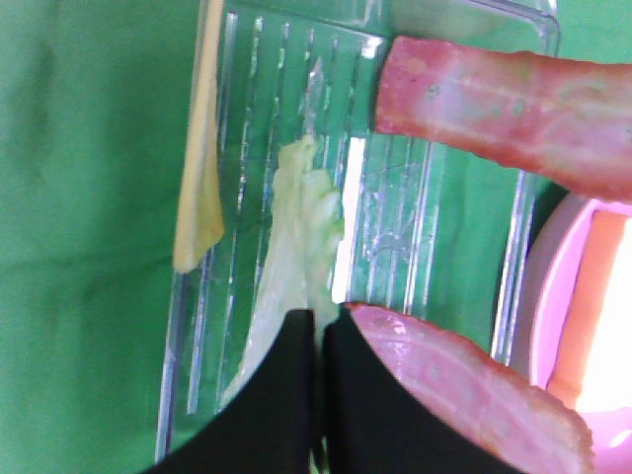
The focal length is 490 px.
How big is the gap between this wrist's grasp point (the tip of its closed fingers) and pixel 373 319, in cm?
10.9

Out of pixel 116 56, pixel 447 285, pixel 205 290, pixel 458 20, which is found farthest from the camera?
pixel 447 285

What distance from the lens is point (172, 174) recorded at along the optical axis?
18.9 cm

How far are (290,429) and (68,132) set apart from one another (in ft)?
0.480

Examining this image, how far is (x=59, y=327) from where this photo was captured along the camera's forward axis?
0.181 m

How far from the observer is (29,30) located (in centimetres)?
16.6

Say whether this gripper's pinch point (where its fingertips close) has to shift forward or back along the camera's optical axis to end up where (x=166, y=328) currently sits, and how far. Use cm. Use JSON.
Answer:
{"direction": "forward", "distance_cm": 7.4}

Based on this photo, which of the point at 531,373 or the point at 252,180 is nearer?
the point at 252,180

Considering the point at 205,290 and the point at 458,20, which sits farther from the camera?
the point at 458,20

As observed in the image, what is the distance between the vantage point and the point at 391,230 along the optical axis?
0.229 metres

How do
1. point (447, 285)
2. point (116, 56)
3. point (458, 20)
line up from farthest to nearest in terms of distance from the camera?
point (447, 285), point (458, 20), point (116, 56)

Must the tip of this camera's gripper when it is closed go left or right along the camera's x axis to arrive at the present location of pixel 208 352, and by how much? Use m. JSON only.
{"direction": "left", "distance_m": 0.043}

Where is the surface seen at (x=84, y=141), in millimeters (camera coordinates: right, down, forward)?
(-82, -26, 176)

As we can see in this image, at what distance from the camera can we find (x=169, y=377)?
0.648ft

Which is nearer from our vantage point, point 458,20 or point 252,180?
point 252,180

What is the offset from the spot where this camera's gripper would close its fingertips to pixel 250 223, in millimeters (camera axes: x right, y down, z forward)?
(-26, -28, 82)

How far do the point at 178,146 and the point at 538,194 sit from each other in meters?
0.184

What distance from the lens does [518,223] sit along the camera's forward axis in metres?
0.256

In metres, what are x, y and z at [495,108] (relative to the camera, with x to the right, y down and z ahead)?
(0.076, -0.045, 0.206)

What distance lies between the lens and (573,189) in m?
0.176

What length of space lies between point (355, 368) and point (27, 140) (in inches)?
5.68

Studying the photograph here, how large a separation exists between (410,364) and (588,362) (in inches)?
4.17

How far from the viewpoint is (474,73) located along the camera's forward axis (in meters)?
0.213

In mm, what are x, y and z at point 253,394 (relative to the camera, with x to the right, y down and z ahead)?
(-10, 29, 80)

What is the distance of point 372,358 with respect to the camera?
9.2 centimetres

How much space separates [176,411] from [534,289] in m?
0.172

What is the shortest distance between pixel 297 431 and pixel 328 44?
0.560 ft
